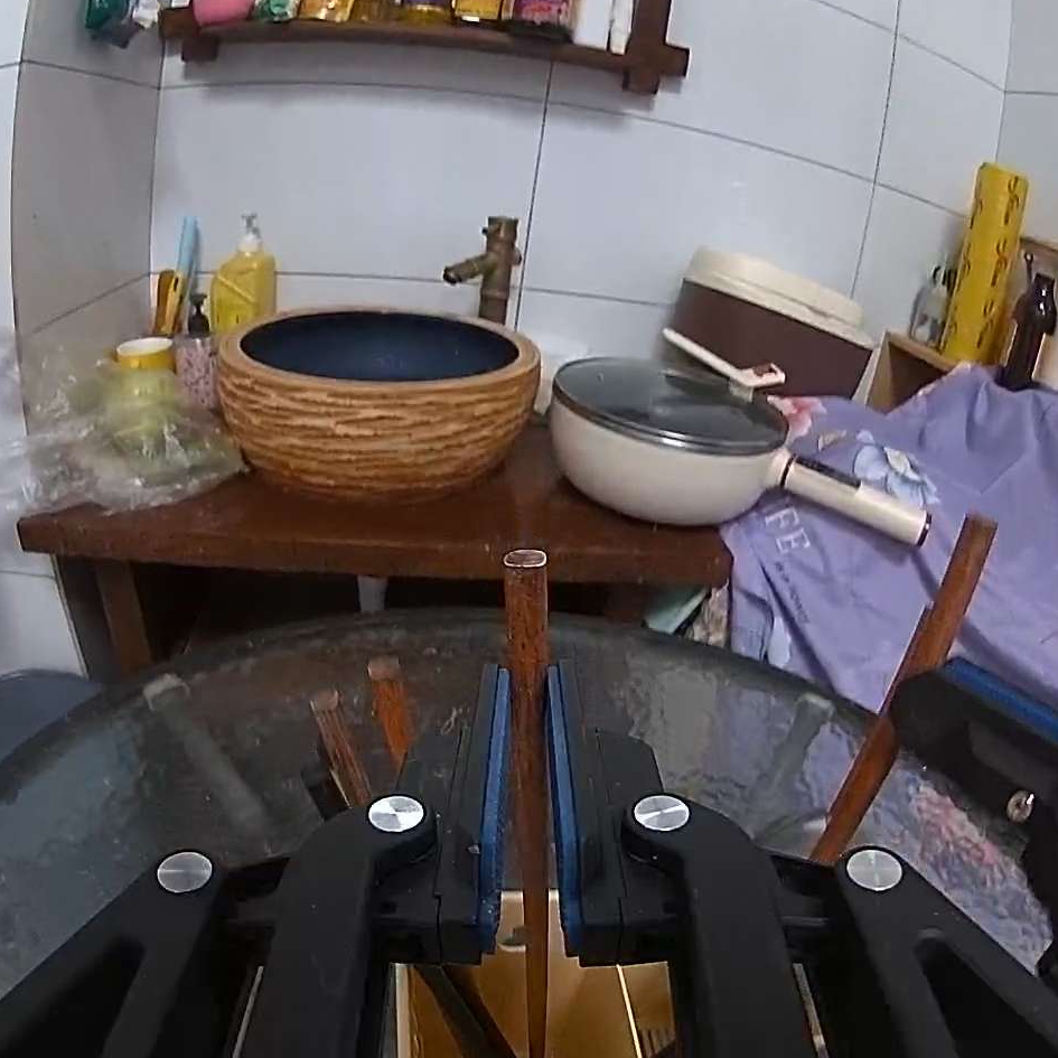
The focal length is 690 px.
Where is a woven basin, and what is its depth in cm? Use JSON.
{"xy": [374, 404], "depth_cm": 63.4}
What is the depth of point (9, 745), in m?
0.61
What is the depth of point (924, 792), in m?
0.43
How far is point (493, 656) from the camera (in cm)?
53.9
